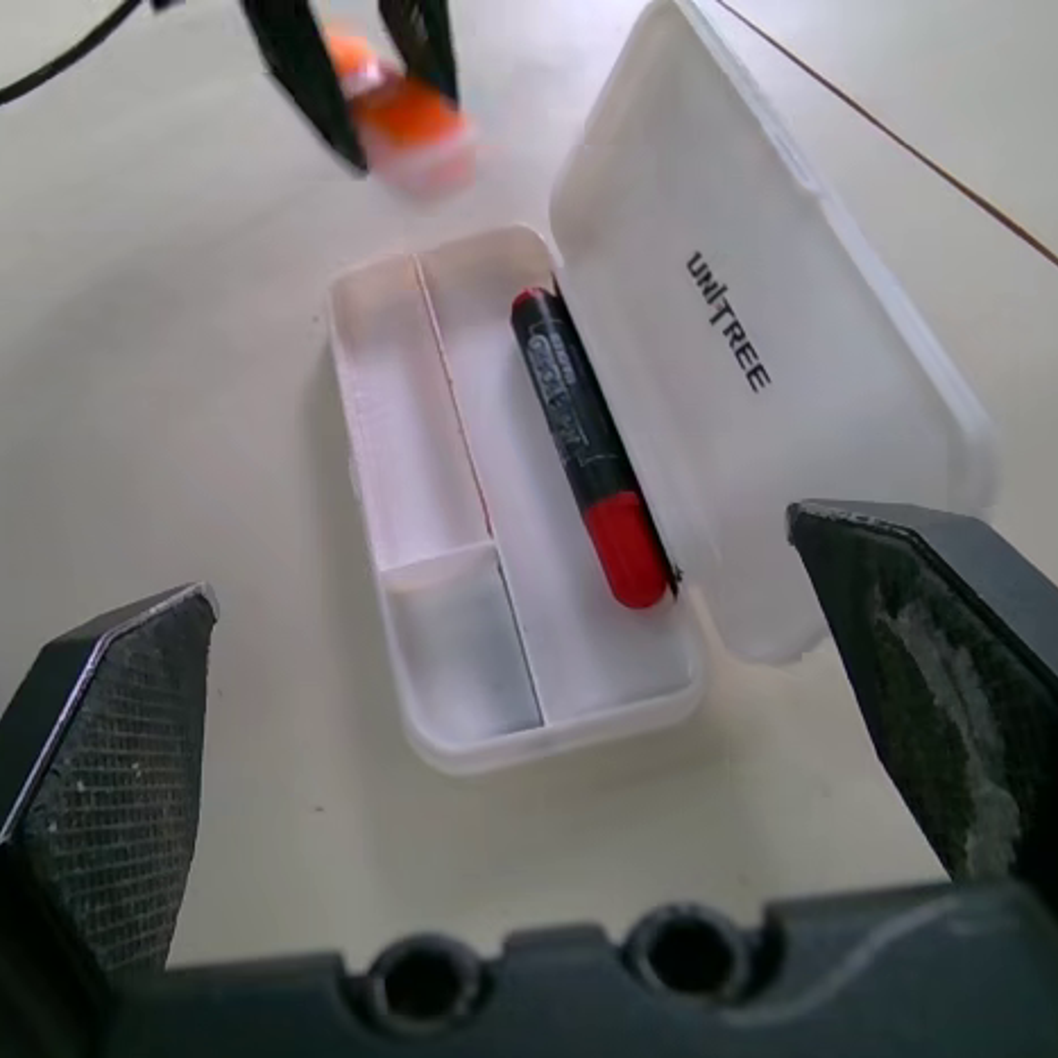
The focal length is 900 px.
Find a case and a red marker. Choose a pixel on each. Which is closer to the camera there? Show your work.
Case: at (773, 374), depth ~ 23.3 cm
Red marker: at (587, 442), depth ~ 27.6 cm
Depths: 23.3 < 27.6
Closer to the camera: case
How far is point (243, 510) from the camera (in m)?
0.29
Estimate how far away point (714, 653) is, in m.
0.25
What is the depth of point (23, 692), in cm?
7.2
